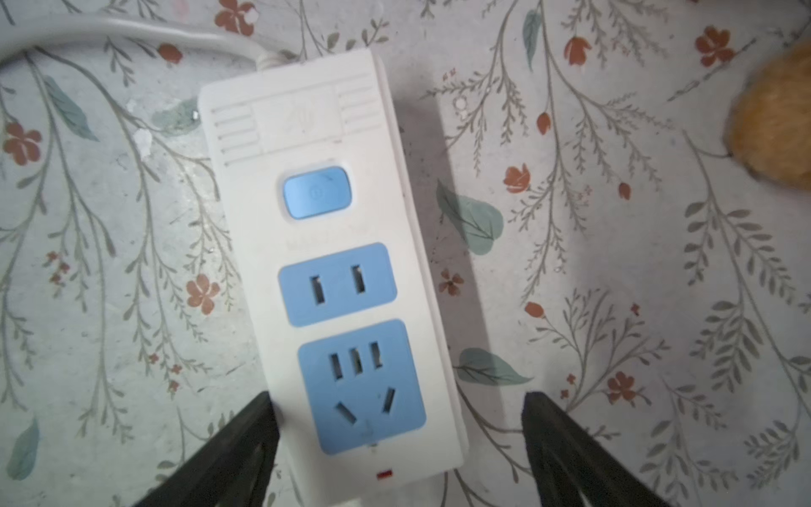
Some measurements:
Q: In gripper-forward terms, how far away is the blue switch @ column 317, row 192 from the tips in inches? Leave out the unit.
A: 0.8
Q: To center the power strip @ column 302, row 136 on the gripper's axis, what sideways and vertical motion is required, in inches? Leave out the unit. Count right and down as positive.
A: [-1.2, -3.1]
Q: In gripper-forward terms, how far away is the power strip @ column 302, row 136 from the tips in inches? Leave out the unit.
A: 1.1
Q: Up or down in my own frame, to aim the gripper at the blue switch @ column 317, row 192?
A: up
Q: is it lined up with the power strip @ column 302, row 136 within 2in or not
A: no
